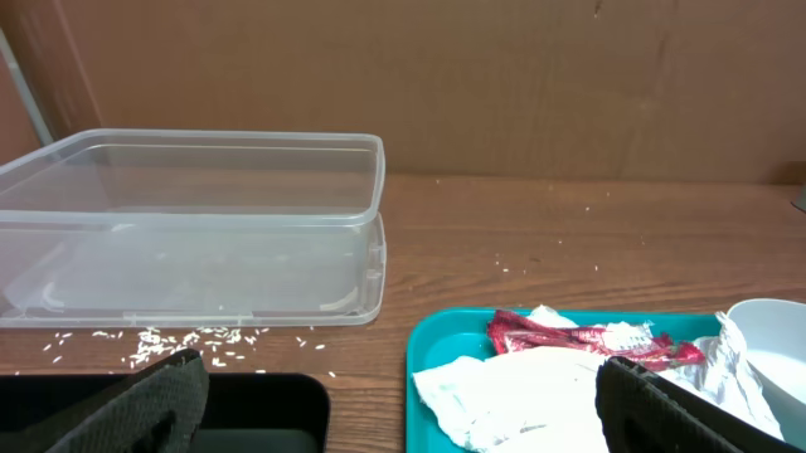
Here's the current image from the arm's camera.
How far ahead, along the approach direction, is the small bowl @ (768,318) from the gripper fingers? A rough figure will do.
The small bowl is 177 millimetres ahead.

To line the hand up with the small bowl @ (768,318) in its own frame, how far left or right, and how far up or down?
Move the gripper 278 millimetres to the right and 126 millimetres down.

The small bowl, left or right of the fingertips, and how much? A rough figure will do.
278 millimetres to the right.

